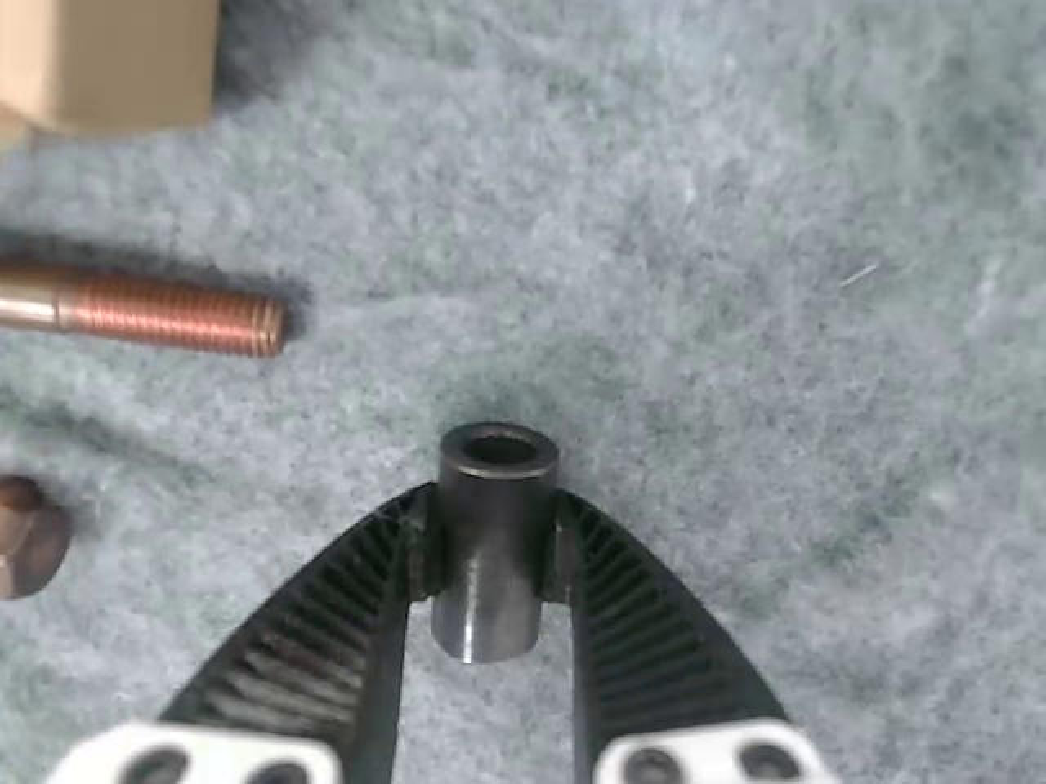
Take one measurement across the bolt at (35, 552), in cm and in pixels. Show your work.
Actual span ≈ 1.7 cm
Opposite edges: (35, 484), (35, 592)
Span in the image = 592 - 484 = 108 px
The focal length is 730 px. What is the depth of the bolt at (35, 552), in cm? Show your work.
Depth = focal length · actual span / span in the image = 730 · 1.7 / 108 = 11.5 cm
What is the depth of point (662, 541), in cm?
12.8
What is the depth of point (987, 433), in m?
0.123
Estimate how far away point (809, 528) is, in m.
0.127
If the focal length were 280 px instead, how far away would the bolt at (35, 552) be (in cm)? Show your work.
Depth = focal length · actual span / span in the image = 280 · 1.7 / 108 = 4.4 cm
